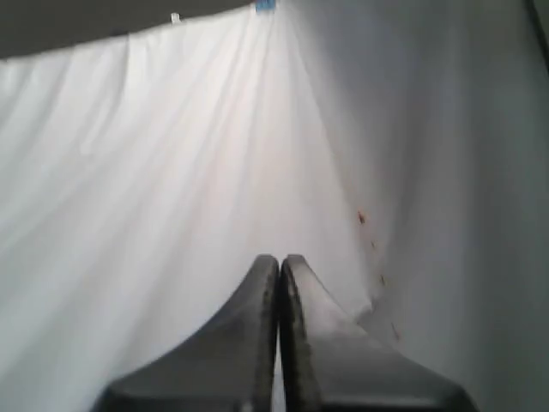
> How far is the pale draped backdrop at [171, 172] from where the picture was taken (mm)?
Approx. 969 mm.
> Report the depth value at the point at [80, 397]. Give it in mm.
Approx. 965 mm.
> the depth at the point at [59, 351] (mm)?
Approx. 980 mm.
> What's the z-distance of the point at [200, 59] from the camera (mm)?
Approx. 980 mm.
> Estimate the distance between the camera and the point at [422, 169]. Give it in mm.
Approx. 980 mm.
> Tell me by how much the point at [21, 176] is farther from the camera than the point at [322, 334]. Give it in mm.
Approx. 903 mm.
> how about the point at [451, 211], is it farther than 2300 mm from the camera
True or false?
False.
